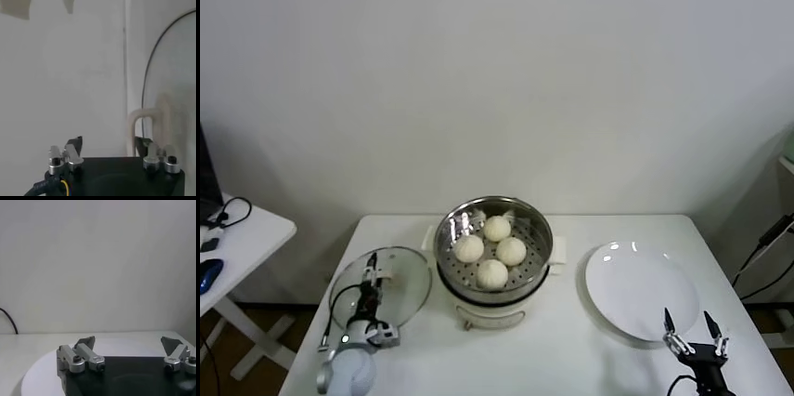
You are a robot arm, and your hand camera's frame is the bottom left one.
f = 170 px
Would the plate near <41, 373> be farther from the viewpoint than the point at <39, 225>?
A. No B. Yes
Answer:
A.
i need the depth for the point at <85, 332>
A. 0.34 meters B. 0.18 meters C. 0.67 meters D. 0.09 meters
Answer:
C.
How far away does the point at <15, 218> sit from the point where this was shot?
A. 1.21 meters B. 0.62 meters
Answer:
B.
